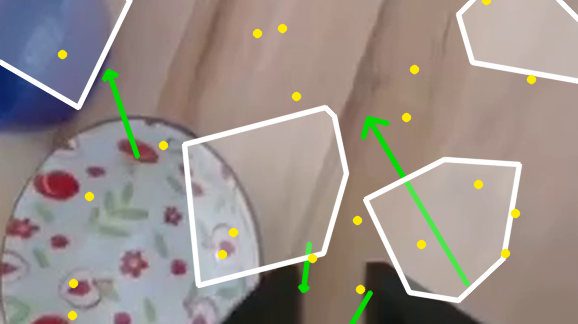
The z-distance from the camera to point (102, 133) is 246 millimeters.
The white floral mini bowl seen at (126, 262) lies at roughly 291 millimeters from the camera.
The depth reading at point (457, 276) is 244 millimeters.
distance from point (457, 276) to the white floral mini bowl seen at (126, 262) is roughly 154 millimeters
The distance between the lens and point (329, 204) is 266 millimeters.
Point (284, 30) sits 287 millimeters from the camera.
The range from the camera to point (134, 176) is 266 millimeters.
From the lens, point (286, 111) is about 280 millimeters away.
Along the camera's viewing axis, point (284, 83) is 283 millimeters out.
